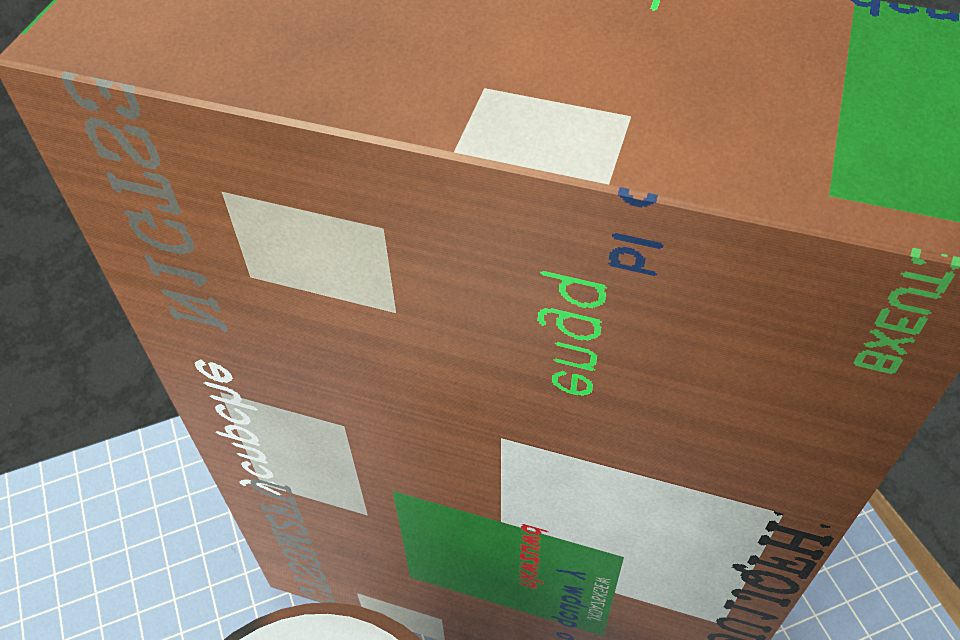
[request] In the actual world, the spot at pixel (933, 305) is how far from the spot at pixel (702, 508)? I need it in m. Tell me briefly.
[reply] About 0.078 m.
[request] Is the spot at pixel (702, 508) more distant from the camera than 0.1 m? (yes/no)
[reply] Yes.
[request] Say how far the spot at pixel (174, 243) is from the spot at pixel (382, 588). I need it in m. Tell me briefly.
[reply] Best guess: 0.159 m.
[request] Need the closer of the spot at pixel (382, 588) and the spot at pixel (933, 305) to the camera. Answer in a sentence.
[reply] That's the spot at pixel (933, 305).
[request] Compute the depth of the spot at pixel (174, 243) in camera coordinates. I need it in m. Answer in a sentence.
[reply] The camera is 0.178 m from the spot at pixel (174, 243).
